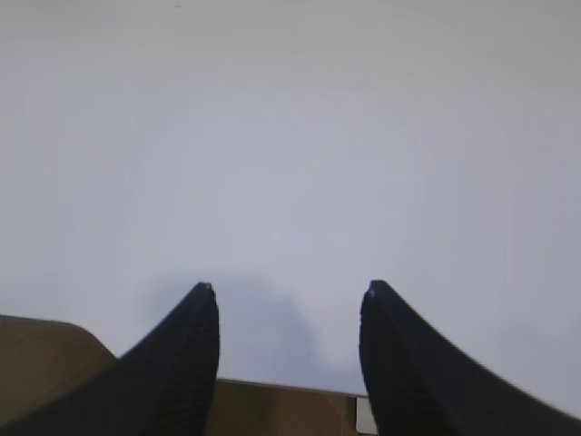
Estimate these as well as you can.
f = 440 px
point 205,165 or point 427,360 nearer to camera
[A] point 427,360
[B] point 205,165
[A] point 427,360
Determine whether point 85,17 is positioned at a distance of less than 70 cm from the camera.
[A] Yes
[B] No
[A] Yes
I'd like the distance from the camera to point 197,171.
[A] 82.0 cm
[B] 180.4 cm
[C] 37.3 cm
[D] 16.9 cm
[C] 37.3 cm
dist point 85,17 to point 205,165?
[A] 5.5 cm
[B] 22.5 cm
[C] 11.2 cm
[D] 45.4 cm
[B] 22.5 cm
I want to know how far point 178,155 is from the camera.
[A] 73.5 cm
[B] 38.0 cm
[B] 38.0 cm
